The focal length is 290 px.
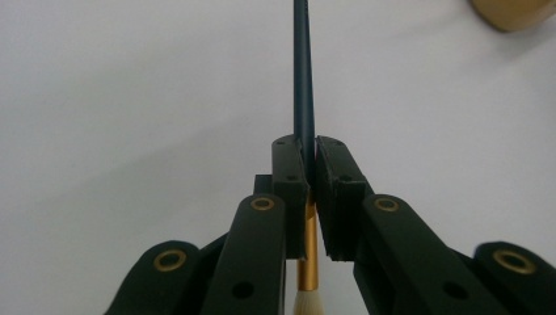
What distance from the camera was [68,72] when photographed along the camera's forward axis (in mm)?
163

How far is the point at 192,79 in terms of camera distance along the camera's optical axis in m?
0.175

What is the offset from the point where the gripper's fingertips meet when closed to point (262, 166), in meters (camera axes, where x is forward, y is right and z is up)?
(0.053, -0.018, -0.003)

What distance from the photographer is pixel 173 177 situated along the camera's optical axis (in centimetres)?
15.4

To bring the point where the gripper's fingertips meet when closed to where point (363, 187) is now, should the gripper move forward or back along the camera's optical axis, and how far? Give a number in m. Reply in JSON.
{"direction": "back", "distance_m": 0.034}

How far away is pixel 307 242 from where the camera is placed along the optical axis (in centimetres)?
9.0

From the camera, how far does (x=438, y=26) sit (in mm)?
227

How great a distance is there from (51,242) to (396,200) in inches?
6.07

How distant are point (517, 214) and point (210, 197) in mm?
193

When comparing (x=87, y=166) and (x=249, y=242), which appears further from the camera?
(x=87, y=166)

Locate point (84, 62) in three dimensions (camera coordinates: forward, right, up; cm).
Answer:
(16.7, -11.4, 5.6)

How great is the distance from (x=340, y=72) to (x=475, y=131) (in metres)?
0.104

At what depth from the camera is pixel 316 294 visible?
0.282 feet

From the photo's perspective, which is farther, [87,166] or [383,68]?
[383,68]

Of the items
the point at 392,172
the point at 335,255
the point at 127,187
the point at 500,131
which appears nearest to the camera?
the point at 335,255

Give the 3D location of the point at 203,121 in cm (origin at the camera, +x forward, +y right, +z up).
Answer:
(16.7, -4.3, 2.1)

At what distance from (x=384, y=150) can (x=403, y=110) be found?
0.114 feet

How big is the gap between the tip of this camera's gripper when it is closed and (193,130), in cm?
8.1

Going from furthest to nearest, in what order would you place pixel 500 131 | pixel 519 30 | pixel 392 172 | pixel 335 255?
pixel 519 30 → pixel 500 131 → pixel 392 172 → pixel 335 255

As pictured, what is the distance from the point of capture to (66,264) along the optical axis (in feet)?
0.435

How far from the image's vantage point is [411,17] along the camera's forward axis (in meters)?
0.225

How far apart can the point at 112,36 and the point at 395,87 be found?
0.619ft

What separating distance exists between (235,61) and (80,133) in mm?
99

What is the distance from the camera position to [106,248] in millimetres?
138

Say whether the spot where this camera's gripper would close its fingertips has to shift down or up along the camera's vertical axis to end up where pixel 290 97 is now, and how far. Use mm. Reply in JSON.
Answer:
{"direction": "up", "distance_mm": 40}

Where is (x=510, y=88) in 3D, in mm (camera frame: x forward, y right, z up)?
(218, 180, 53)
